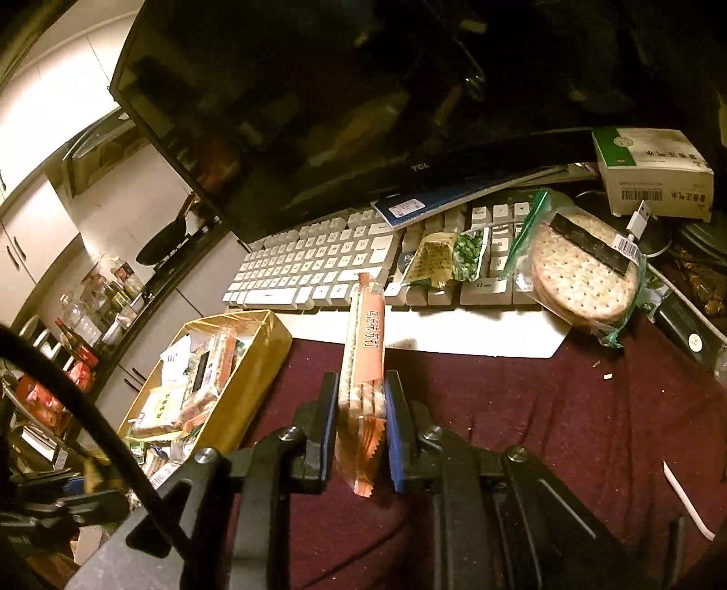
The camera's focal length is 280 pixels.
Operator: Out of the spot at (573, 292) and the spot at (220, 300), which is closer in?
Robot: spot at (573, 292)
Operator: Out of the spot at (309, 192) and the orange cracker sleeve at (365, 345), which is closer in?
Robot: orange cracker sleeve at (365, 345)
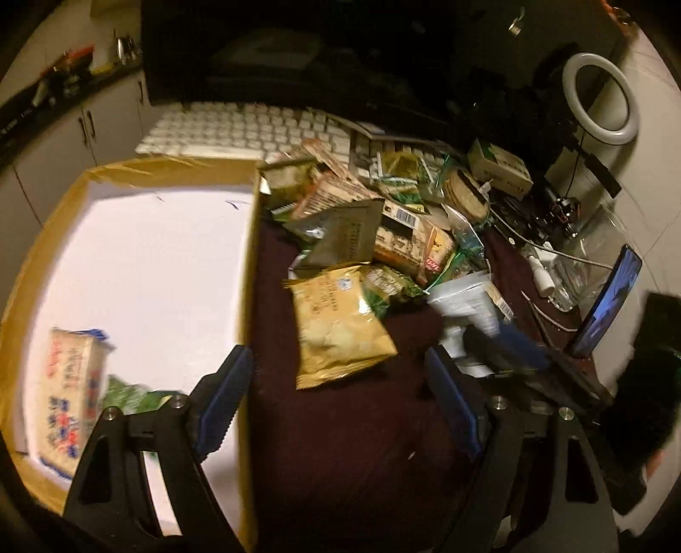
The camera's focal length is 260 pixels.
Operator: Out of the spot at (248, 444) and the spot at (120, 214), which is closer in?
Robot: spot at (248, 444)
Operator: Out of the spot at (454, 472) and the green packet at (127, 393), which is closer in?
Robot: green packet at (127, 393)
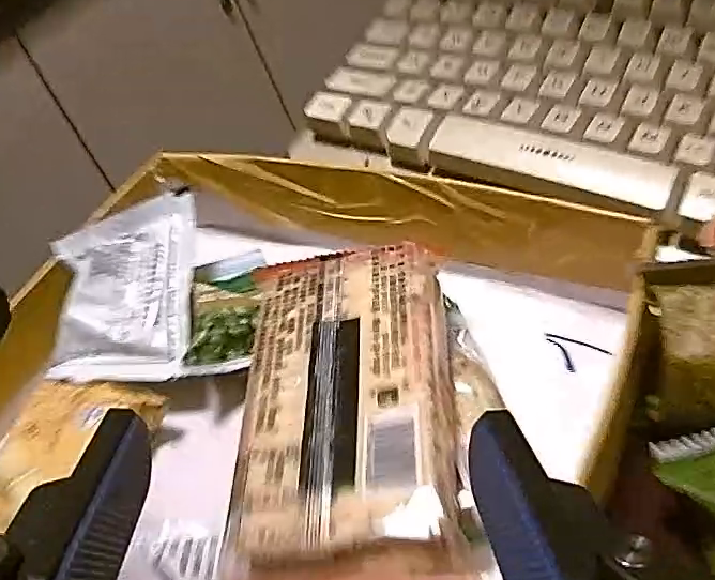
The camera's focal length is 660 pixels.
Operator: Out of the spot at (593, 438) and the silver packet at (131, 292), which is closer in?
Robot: spot at (593, 438)
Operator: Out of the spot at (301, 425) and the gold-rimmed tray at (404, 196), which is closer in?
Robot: spot at (301, 425)
